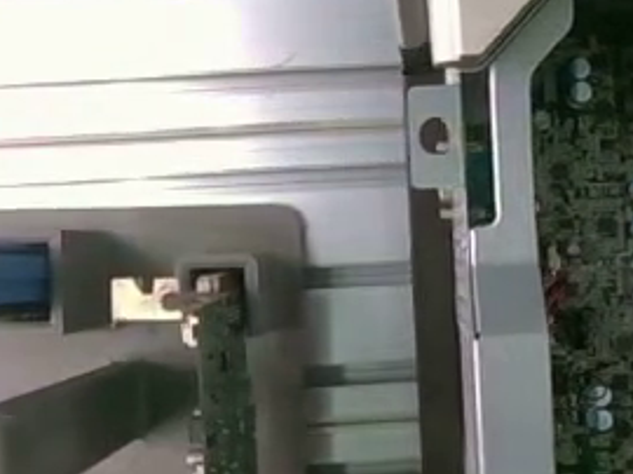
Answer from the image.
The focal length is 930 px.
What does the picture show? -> It shows a close-up view of circuit boards, a grey holder and a light metal frame over a ridged metal surface.
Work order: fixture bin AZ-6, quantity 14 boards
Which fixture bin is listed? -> Bin AZ-6
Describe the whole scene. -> A ridged, shiny metal surface fills much of the view, with a grey fixture at the lower left holding a narrow circuit board upright. A pale metal frame runs down the right side, next to a larger board packed with components. A bit of blue shows at the left edge.
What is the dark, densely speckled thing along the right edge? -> It is a circuit board covered in small electronic components.
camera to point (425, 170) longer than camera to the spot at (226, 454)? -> no
